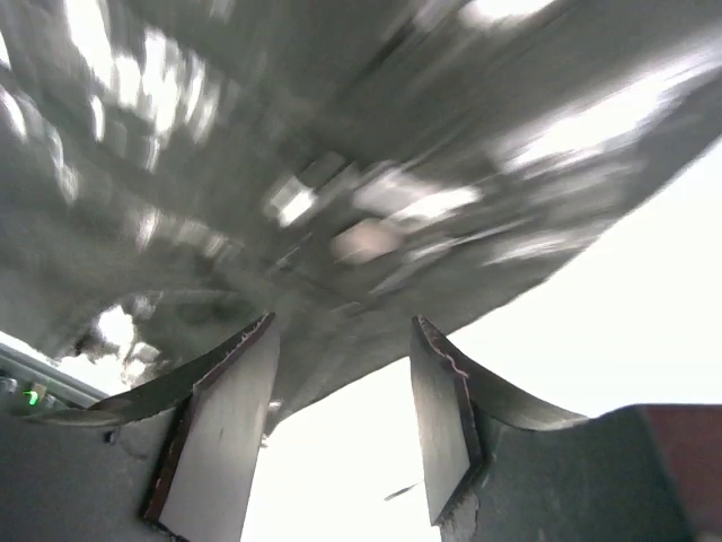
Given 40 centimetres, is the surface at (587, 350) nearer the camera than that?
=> yes
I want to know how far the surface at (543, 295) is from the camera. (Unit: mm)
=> Its depth is about 197 millimetres.
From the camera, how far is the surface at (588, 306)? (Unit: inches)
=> Estimated at 7.8 inches.
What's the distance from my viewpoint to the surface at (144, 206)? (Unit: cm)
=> Looks like 18.6 centimetres.
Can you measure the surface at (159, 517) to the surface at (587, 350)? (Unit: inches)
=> I get 8.1 inches.
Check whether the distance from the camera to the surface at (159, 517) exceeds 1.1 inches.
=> yes
